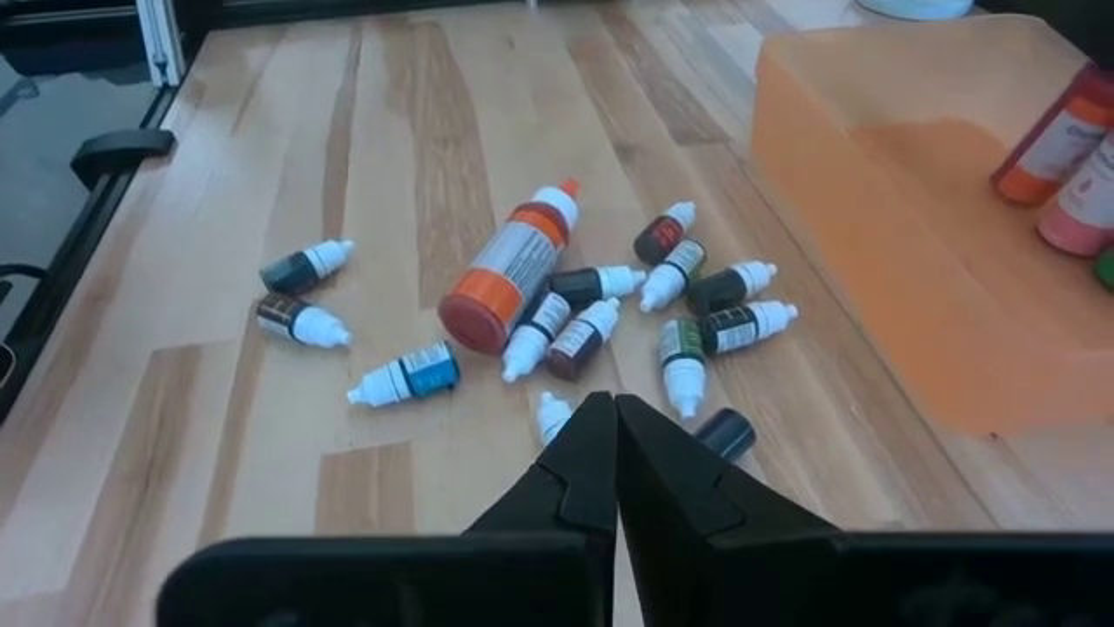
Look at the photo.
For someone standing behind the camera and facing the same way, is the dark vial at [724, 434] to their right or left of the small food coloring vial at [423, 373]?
right
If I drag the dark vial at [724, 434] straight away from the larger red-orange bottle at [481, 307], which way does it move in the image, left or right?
right
